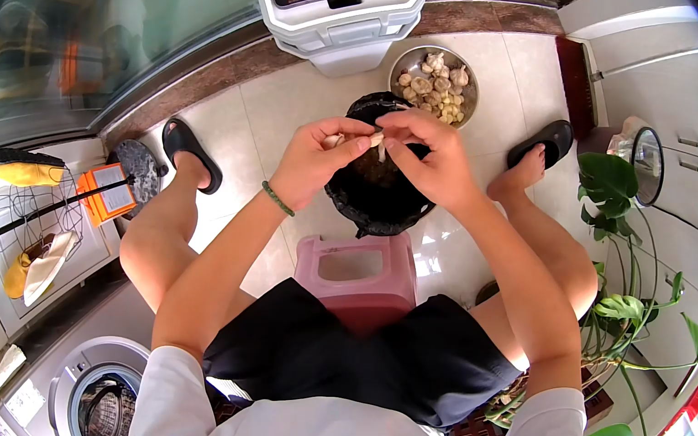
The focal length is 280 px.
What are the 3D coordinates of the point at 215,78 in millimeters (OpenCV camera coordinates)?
(-381, -419, 684)

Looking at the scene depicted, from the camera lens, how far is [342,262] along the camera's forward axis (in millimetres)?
780

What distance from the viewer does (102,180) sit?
629 millimetres

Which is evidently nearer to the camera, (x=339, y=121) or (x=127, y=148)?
(x=339, y=121)

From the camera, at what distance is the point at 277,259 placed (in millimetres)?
830

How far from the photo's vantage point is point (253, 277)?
840 mm

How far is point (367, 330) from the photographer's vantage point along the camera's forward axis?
1.526ft

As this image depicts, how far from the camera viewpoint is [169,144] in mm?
702

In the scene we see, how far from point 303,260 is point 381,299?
0.27 meters

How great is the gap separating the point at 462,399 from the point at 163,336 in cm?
45.2

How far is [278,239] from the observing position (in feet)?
2.73

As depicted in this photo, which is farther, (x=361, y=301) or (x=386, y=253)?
(x=386, y=253)

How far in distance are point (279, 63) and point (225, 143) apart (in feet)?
0.92

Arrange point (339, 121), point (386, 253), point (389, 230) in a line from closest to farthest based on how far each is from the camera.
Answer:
point (339, 121)
point (389, 230)
point (386, 253)

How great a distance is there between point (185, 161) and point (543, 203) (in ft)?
3.54

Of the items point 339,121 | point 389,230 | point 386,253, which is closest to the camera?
point 339,121

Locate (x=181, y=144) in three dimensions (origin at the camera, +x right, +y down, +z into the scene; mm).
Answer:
(-478, -224, 691)

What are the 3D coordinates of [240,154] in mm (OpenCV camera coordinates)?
(-309, -187, 756)

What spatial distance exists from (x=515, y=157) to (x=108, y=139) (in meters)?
1.39

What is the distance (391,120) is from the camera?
283 mm

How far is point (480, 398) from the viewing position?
35.2 centimetres

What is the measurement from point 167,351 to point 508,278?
418 mm
